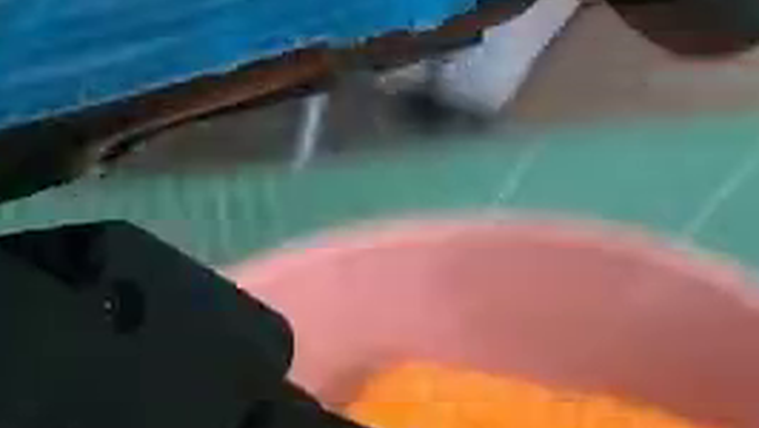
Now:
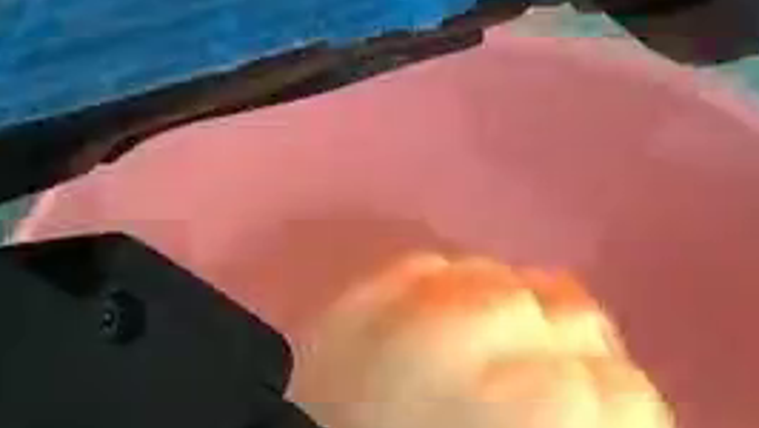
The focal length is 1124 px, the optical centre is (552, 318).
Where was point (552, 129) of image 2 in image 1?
[518, 304]
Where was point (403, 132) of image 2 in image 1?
[382, 325]
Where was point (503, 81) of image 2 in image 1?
[468, 266]
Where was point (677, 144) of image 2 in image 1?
[634, 301]
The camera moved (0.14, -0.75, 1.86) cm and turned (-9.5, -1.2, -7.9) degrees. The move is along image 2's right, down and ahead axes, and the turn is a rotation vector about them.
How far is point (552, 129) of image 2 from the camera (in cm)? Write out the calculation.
Same point in image 1: (518, 304)
Lens distortion: small
With the camera's turn undone = (518, 304) rotated by (9.5, 1.2, 7.9) degrees = (556, 113)
Shift in y = 113 - 129 = -16 px
Pixels from centre = 113 - 318 = -205 px
Depth = (focal length * move down - pixels from centre * move ahead) / shift = (1124 * (-0.75) - (-205) * 1.86) / (-16) = (-843 - (-381.3)) / (-16) = -461.7 / (-16) = 28.9 cm
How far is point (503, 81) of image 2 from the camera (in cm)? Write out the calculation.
Same point in image 1: (468, 266)
Lens distortion: small
With the camera's turn undone = (468, 266) rotated by (9.5, 1.2, 7.9) degrees = (511, 67)
Shift in y = 67 - 81 = -14 px
Pixels from centre = 67 - 318 = -251 px
Depth = (focal length * move down - pixels from centre * move ahead) / shift = (1124 * (-0.75) - (-251) * 1.86) / (-14) = (-843 - (-466.86)) / (-14) = -376.14 / (-14) = 26.9 cm
